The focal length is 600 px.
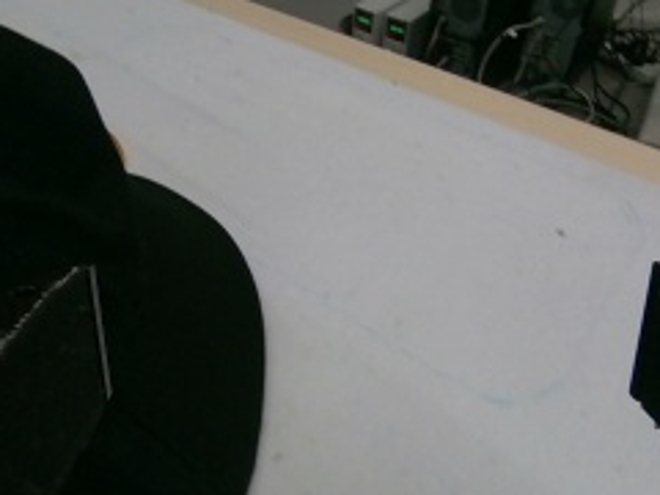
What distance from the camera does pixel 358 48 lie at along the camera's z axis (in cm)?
51.7

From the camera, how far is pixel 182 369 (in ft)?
0.812

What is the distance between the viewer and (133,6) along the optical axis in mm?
543

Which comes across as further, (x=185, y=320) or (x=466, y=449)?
(x=185, y=320)

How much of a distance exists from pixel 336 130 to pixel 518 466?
0.803 feet

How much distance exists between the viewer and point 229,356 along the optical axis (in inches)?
10.25

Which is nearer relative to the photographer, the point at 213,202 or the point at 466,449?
the point at 466,449

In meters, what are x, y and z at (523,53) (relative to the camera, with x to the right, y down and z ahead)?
(0.520, -0.522, 1.639)

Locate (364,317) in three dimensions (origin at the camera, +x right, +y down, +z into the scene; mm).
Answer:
(16, 34, 290)

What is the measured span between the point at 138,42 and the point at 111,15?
65 mm

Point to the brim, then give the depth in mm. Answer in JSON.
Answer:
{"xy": [177, 342], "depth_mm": 257}

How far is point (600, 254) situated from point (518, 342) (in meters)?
0.083

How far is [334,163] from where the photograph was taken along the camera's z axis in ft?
1.238

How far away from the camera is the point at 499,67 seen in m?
1.637

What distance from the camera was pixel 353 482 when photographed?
0.756 feet

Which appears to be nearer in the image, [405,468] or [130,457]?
[130,457]

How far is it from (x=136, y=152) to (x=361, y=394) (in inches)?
8.77

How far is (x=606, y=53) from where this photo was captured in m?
1.832
